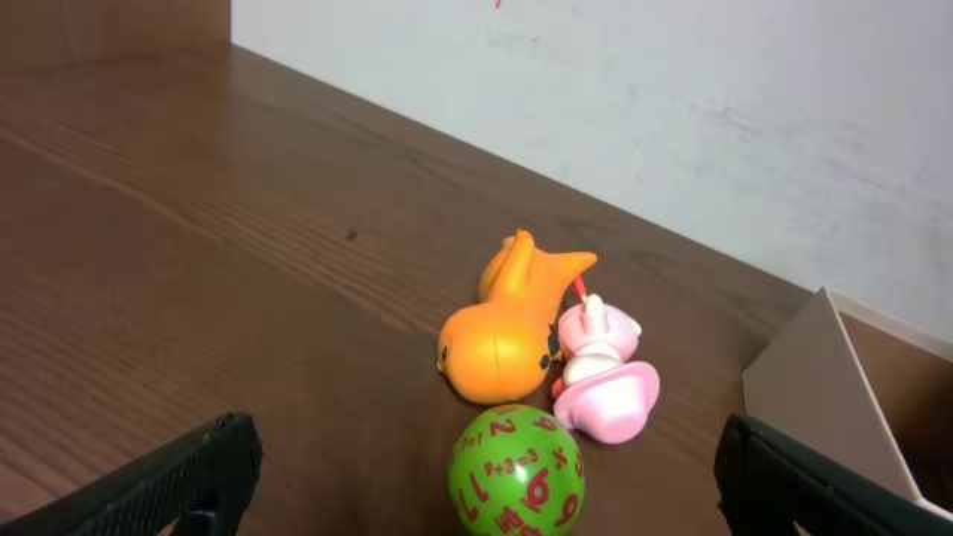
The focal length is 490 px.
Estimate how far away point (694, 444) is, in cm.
33.7
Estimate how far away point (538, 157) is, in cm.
61.1
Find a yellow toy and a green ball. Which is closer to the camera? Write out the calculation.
Yellow toy: pixel (495, 356), depth ≈ 27.4 cm
Green ball: pixel (517, 483), depth ≈ 21.1 cm
Compare the depths: 21.1 < 27.4
Closer: green ball
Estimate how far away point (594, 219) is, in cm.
56.7
